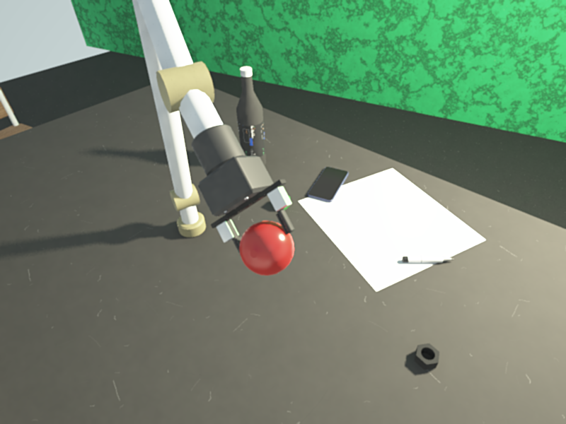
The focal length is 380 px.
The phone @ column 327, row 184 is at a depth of 111 centimeters.
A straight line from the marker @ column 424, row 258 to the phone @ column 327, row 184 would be 36 centimeters long.
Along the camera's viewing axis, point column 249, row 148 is 114 centimeters out.
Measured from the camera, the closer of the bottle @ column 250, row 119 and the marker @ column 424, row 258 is the marker.
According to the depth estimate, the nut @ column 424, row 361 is 68 centimeters from the camera.
